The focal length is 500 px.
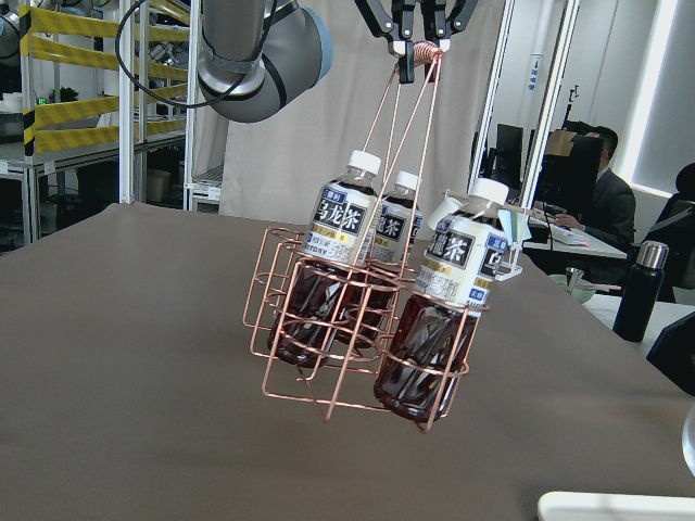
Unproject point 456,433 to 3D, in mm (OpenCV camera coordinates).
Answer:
(130, 210, 603)

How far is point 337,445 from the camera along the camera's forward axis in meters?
0.554

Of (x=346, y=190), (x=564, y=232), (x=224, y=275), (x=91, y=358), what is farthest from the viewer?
(x=564, y=232)

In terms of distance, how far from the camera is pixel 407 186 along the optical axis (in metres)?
0.639

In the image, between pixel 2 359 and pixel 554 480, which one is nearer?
pixel 554 480

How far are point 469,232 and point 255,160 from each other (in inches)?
69.30

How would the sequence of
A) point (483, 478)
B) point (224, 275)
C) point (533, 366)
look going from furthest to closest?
1. point (224, 275)
2. point (533, 366)
3. point (483, 478)

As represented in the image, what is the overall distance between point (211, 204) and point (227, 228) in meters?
0.893

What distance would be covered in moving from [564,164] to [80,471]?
2193 millimetres

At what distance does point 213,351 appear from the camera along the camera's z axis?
719 millimetres

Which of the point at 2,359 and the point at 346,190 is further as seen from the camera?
the point at 2,359

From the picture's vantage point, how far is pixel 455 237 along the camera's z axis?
0.378 metres

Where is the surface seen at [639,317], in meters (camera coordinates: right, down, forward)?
(0.699, 0.141, 1.208)

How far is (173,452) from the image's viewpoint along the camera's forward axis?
1.678 ft

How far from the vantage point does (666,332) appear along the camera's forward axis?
0.911 meters

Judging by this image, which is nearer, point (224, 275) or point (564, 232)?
point (224, 275)

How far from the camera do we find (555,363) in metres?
0.824

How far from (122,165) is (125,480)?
113.7 cm

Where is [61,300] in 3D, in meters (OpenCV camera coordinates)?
(-0.462, 0.066, 0.807)

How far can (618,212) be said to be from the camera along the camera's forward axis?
2.663 m

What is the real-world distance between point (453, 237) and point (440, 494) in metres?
0.282

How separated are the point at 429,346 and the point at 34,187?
2149 millimetres

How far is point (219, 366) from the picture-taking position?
679 millimetres
